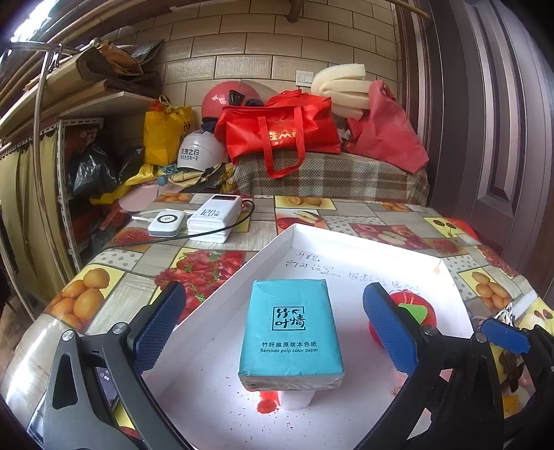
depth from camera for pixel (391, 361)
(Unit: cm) 14.6
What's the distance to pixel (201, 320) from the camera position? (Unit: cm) 15.9
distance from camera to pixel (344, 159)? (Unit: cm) 65.9
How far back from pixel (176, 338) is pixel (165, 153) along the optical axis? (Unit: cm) 57.7
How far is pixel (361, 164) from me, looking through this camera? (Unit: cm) 65.8
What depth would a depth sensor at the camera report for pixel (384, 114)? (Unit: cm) 59.7
